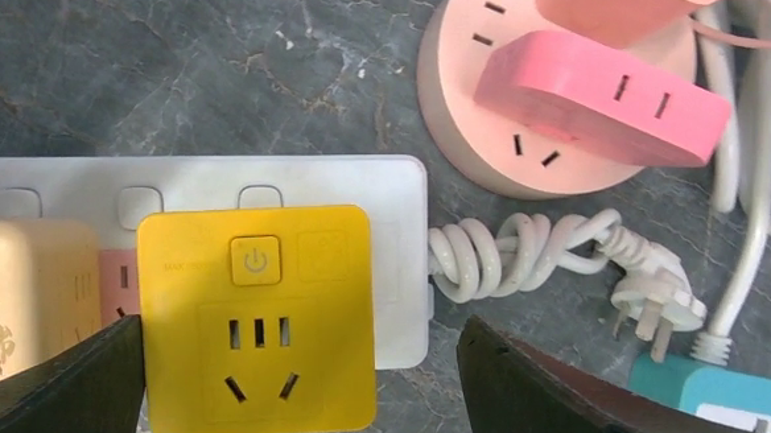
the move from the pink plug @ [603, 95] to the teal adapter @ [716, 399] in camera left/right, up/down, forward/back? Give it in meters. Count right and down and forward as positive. 0.078, 0.098, 0.066
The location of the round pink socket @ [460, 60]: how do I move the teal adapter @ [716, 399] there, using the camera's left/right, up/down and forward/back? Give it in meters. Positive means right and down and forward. -0.103, -0.127, -0.012
